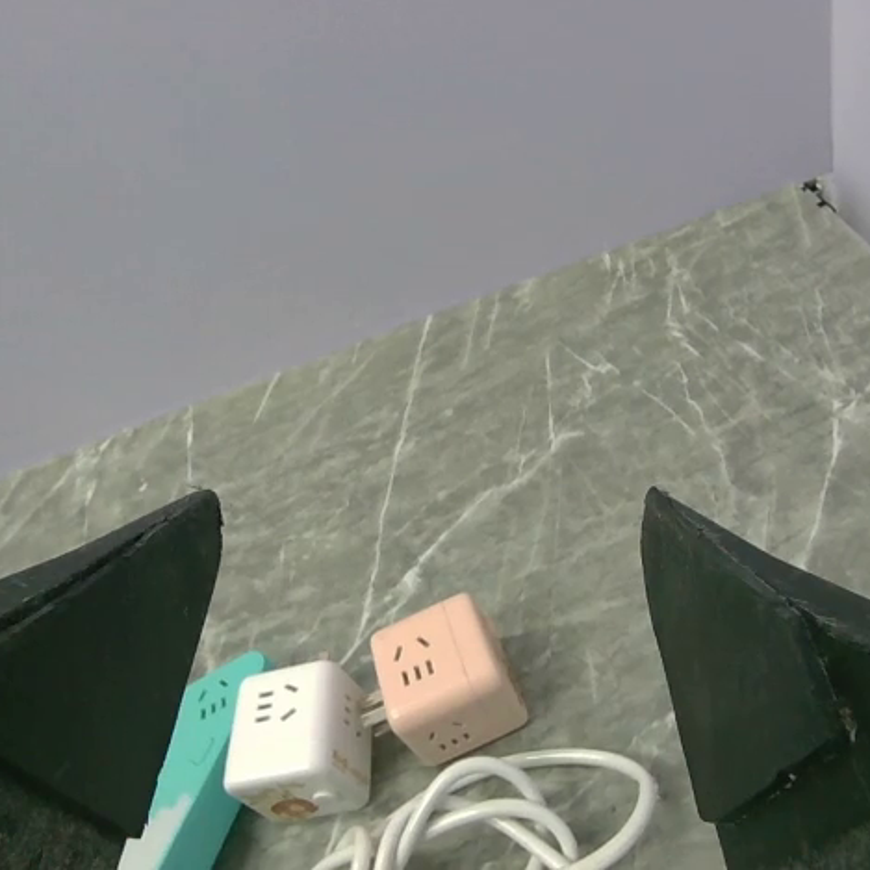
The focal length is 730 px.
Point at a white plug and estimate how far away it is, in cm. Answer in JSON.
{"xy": [299, 750], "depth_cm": 34.1}
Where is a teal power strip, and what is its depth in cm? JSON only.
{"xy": [191, 813], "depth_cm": 35.3}
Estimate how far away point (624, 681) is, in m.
0.369
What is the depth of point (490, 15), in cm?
50.1
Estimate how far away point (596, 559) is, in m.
0.424
